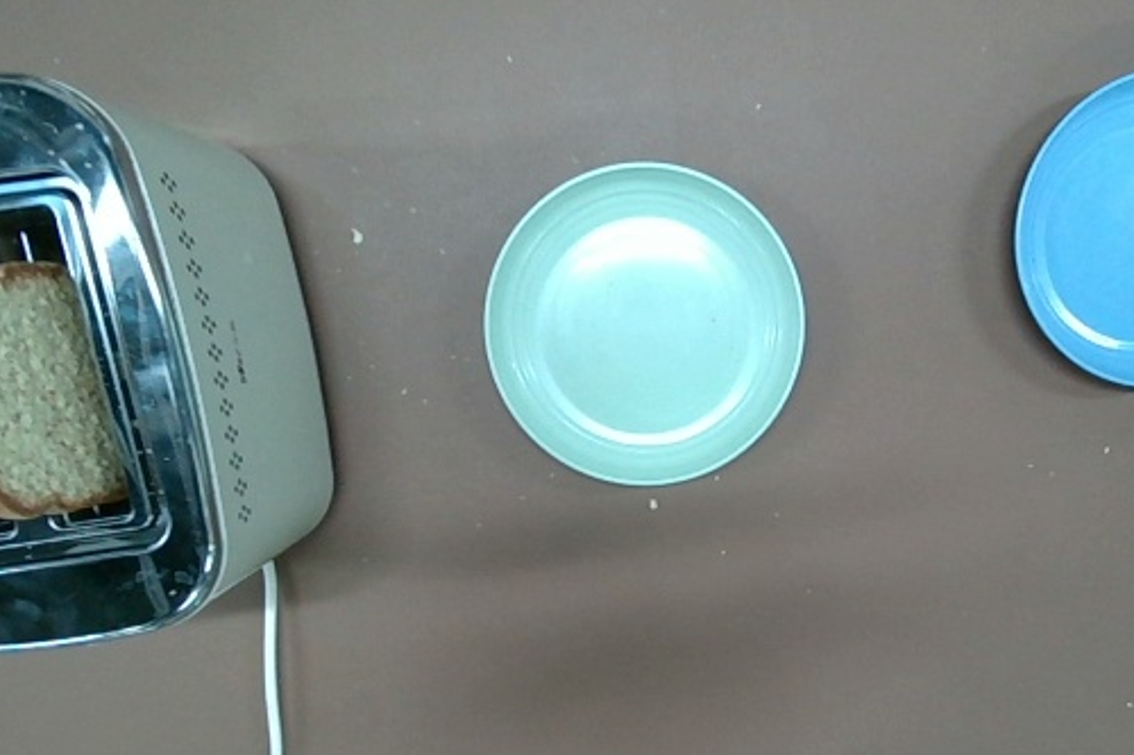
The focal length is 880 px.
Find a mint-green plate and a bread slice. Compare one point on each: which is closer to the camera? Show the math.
Mint-green plate: pixel (645, 307), depth: about 56.4 cm
Bread slice: pixel (35, 452), depth: about 36.5 cm
Comparison: 36.5 < 56.4
Closer to the camera: bread slice
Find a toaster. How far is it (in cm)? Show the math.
Position in the image: (162, 221)
Edges: (140, 116), (140, 631)
Size in pixels = 631 - 116 = 515 px
Actual size: about 23.7 cm
Distance from the camera = focal length * actual size / size in pixels = 880 * 23.7 / 515 = 40.5 cm
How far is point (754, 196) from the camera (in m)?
0.561
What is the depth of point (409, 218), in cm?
55.2
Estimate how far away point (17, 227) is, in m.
0.376
